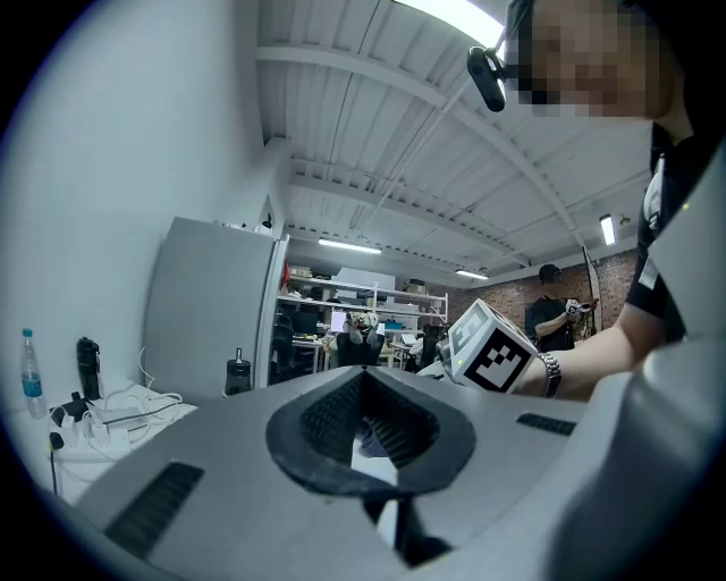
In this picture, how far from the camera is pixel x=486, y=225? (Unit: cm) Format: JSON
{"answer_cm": 255.2}
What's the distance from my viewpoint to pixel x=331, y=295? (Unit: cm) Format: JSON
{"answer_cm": 363.4}
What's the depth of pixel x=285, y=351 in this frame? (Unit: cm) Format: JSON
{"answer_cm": 201.8}
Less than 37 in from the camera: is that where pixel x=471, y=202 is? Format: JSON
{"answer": false}
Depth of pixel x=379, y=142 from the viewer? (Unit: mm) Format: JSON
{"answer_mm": 1490}
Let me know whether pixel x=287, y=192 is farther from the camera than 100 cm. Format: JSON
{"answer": true}
